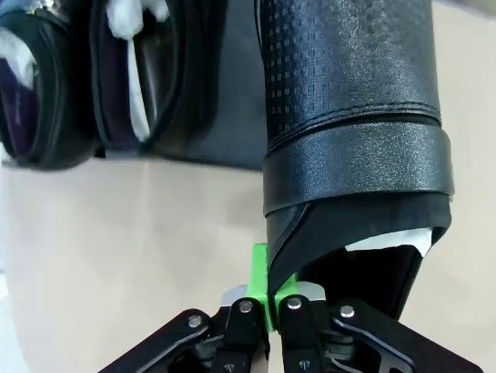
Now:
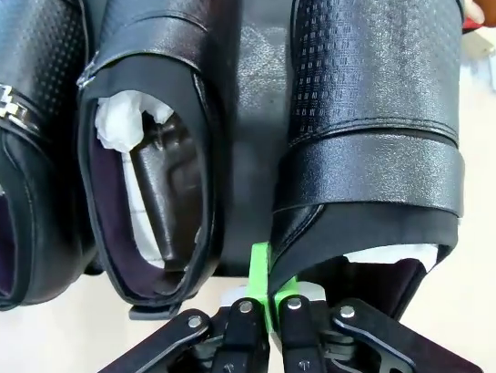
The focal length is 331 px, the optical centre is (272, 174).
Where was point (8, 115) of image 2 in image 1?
[45, 7]
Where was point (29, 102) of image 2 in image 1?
[63, 0]
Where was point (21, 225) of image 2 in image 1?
[47, 93]
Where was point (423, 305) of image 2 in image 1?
hidden
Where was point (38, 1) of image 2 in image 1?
out of view
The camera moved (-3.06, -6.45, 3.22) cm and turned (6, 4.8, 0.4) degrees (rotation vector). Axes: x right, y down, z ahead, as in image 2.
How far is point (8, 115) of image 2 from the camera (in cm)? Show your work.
Match in image 1: (45, 7)
Lens distortion: too large to triangulate
Depth: about 13.4 cm
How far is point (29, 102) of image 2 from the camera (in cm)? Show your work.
Match in image 1: (63, 0)
Lens distortion: too large to triangulate
Depth: about 14.6 cm
